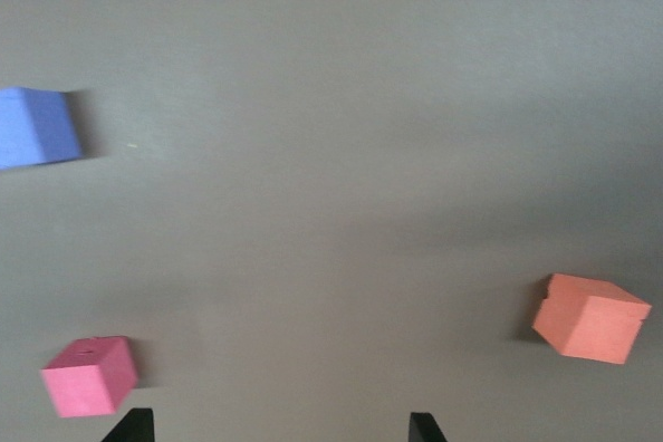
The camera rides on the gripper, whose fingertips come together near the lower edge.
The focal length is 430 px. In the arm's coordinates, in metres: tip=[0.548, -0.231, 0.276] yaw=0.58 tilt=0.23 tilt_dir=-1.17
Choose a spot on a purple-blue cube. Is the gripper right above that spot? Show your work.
Purple-blue cube: at (11, 127)
Where the gripper would land: (310, 248)
Error right in the picture: about -0.236 m
Error up in the picture: about 0.119 m
Picture right, in the arm's axes = (cos(yaw), sin(yaw)) = (cos(0.58), sin(0.58)) = (0.836, 0.548)
Picture up, in the arm's axes = (-sin(yaw), cos(yaw)) = (-0.548, 0.836)
Move = error right * picture right + error up * picture up = -0.236 * (0.836, 0.548) + 0.119 * (-0.548, 0.836) = (-0.263, -0.030) m
New position = tip + move = (0.548, -0.231) + (-0.263, -0.030) = (0.285, -0.261) m
Length of the move = sqrt((-0.263)^2 + (-0.030)^2) = 0.265 m
Lined up (within 0.02 m)? 0.265 >= 0.02, so no
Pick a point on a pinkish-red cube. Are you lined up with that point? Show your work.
Pinkish-red cube: at (88, 380)
Where the gripper would land: (310, 248)
Error right in the picture: about -0.221 m
Error up in the picture: about -0.120 m
Picture right, in the arm's axes = (cos(yaw), sin(yaw)) = (cos(0.58), sin(0.58)) = (0.836, 0.548)
Picture up, in the arm's axes = (-sin(yaw), cos(yaw)) = (-0.548, 0.836)
Move = error right * picture right + error up * picture up = -0.221 * (0.836, 0.548) + (-0.120) * (-0.548, 0.836) = (-0.119, -0.221) m
New position = tip + move = (0.548, -0.231) + (-0.119, -0.221) = (0.429, -0.452) m
Length of the move = sqrt((-0.119)^2 + (-0.221)^2) = 0.251 m
Lined up (within 0.02 m)? 0.251 >= 0.02, so no
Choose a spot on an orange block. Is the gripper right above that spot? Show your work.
Orange block: at (589, 318)
Where the gripper would land: (310, 248)
Error right in the picture: about 0.253 m
Error up in the picture: about -0.052 m
Picture right, in the arm's axes = (cos(yaw), sin(yaw)) = (cos(0.58), sin(0.58)) = (0.836, 0.548)
Picture up, in the arm's axes = (-sin(yaw), cos(yaw)) = (-0.548, 0.836)
Move = error right * picture right + error up * picture up = 0.253 * (0.836, 0.548) + (-0.052) * (-0.548, 0.836) = (0.240, 0.095) m
New position = tip + move = (0.548, -0.231) + (0.240, 0.095) = (0.788, -0.136) m
Length of the move = sqrt(0.240^2 + 0.095^2) = 0.258 m
Lined up (within 0.02 m)? 0.258 >= 0.02, so no
